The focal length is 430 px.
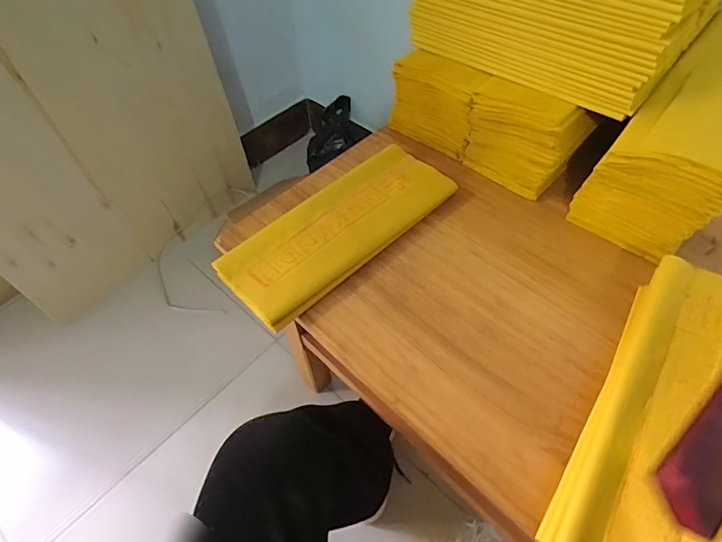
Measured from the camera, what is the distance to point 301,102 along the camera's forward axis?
1362mm

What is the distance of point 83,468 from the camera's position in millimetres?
1102

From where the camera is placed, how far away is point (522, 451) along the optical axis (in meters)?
0.404

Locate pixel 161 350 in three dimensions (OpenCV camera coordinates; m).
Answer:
(-0.504, 0.201, 1.099)

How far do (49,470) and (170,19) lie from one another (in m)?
1.102

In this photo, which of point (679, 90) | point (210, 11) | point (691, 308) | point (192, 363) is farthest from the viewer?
point (192, 363)

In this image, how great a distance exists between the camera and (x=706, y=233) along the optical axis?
21.42 inches

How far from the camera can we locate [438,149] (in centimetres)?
66.2

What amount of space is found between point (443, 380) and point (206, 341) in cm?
80.6

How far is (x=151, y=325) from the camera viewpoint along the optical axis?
1.081 m

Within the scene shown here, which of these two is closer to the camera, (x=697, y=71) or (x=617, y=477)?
(x=617, y=477)

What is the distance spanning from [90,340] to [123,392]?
160mm

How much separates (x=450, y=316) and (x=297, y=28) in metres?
1.074

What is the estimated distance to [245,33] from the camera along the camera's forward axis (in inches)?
43.43

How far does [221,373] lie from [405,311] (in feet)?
2.575

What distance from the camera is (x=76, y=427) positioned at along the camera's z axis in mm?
1076

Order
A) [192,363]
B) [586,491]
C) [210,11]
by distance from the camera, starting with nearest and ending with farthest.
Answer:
[586,491] → [210,11] → [192,363]

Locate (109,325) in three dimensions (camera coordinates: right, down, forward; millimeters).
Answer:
(-610, 132, 1052)

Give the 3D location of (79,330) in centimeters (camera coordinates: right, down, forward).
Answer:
(-66.8, 14.0, 103.2)

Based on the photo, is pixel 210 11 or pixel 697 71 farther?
pixel 210 11

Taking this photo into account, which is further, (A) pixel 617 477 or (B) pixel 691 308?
(B) pixel 691 308

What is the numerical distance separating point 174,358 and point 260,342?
22.3 cm

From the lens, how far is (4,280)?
96.3 centimetres
